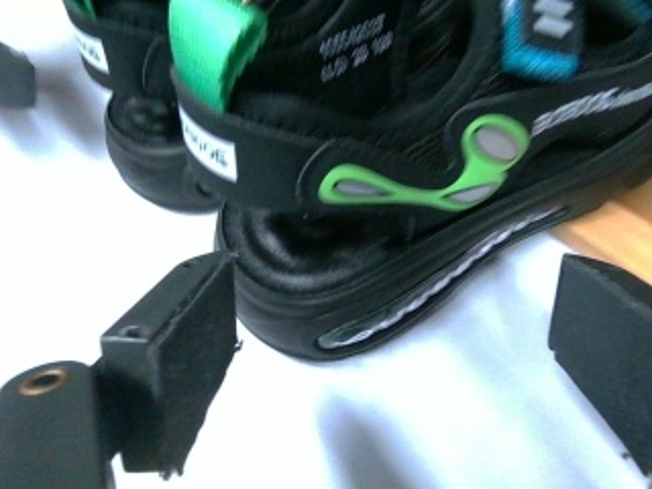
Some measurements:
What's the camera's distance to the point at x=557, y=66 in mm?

104

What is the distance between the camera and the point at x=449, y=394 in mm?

129

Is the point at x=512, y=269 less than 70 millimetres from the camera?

no

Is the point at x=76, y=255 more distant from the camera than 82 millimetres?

yes

